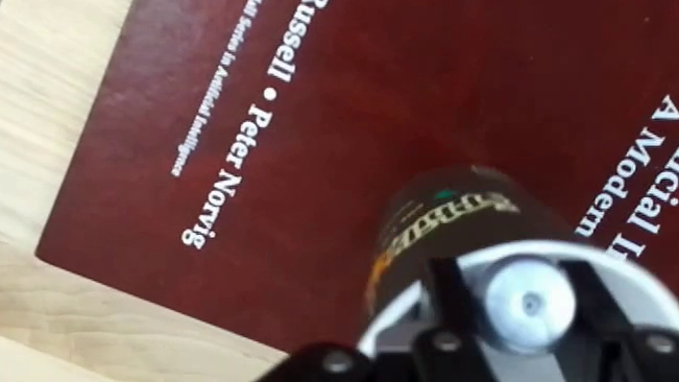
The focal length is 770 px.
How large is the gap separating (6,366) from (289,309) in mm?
134

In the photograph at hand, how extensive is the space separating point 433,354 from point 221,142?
0.161m

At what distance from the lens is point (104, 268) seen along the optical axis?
0.281 m

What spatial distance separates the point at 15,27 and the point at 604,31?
0.209m

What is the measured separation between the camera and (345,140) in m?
0.269

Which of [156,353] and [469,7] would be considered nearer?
[469,7]

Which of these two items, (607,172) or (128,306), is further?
(128,306)

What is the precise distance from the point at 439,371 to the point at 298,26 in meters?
0.163

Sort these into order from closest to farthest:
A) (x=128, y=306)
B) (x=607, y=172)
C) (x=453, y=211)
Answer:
1. (x=453, y=211)
2. (x=607, y=172)
3. (x=128, y=306)

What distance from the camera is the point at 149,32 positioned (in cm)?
25.3

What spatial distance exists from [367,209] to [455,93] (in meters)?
0.052

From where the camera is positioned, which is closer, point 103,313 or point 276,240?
point 276,240

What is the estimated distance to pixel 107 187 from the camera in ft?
0.887

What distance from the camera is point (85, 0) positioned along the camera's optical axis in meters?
0.285

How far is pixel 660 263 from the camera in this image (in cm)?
29.1

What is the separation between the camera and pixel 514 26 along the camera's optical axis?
0.257 metres

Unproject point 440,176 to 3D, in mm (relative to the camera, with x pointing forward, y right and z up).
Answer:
(258, 34, 5)

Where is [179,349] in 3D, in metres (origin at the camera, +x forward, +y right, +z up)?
(0.334, -0.070, -0.069)

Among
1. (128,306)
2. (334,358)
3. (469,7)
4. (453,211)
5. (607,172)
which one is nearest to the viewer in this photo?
(334,358)

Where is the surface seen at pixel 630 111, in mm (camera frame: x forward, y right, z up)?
(268, 103, 28)

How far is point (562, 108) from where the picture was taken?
0.268 m

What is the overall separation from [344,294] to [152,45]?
0.113 meters

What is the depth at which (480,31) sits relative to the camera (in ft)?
0.844
